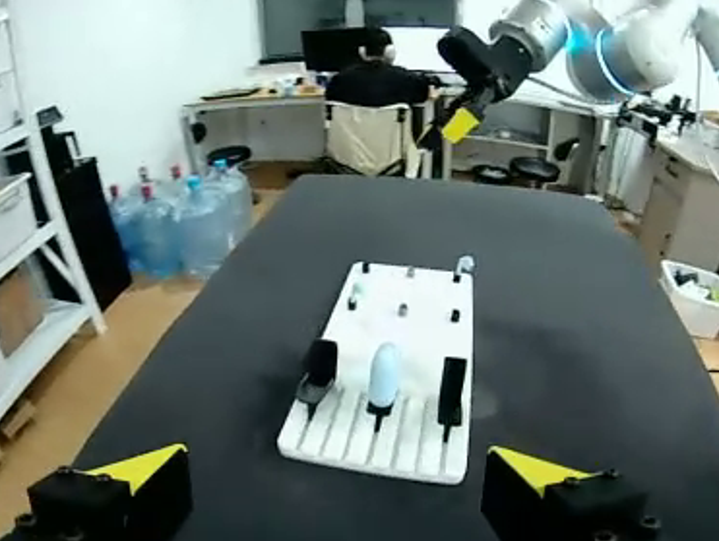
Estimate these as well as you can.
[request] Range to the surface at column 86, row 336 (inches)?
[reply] Somewhere near 61 in.
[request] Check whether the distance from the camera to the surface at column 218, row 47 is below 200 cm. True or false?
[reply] false
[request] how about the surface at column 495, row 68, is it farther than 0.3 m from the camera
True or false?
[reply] true
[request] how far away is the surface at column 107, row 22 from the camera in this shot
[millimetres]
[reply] Roughly 1634 mm from the viewpoint.
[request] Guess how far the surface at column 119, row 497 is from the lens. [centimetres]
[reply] I'd say 6 cm.
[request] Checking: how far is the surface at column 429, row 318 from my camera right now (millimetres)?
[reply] The depth is 453 mm.
